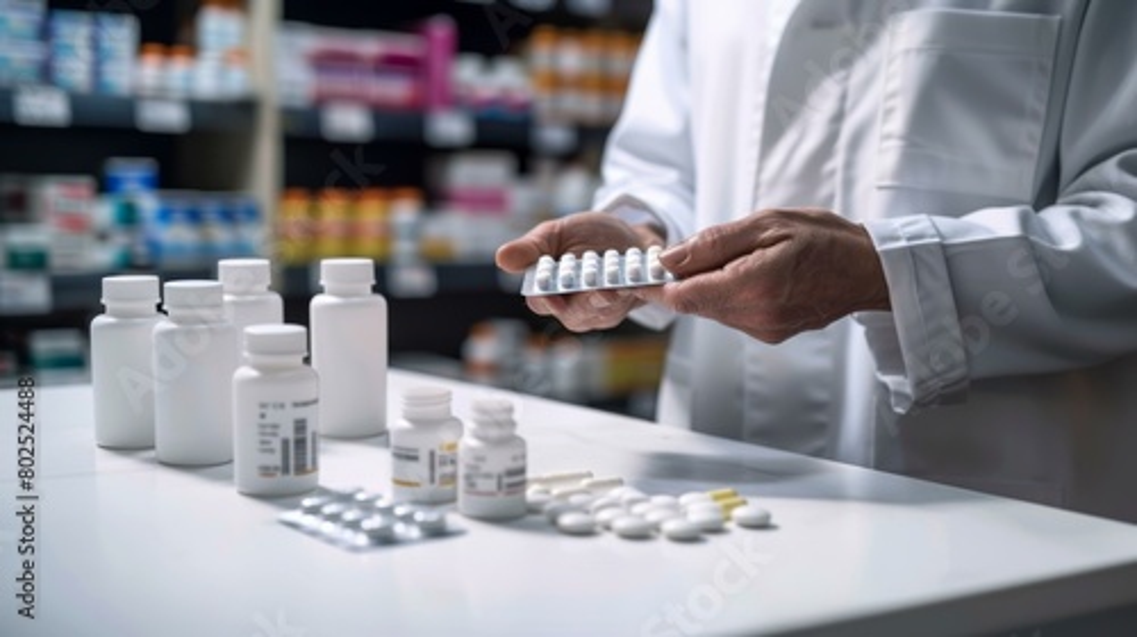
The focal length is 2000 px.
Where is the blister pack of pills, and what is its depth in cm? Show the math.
Location: (367, 519)
Opposite edges: (280, 515), (460, 528)
Size in the image = √((460 − 280)² + (528 − 515)²) = 180 px
Physical size ≈ 9.6 cm
Depth = focal length × physical size / size in the image = 2000 × 9.6 / 180 = 106.7 cm
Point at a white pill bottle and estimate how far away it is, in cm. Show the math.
Location: (194, 376)
Opposite edges: (194, 280), (194, 465)
Size in the image = 465 − 280 = 185 px
Physical size ≈ 11.1 cm
Depth = focal length × physical size / size in the image = 2000 × 11.1 / 185 = 120.0 cm
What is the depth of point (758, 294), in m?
1.212
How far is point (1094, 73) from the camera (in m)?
1.337
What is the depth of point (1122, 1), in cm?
133.1
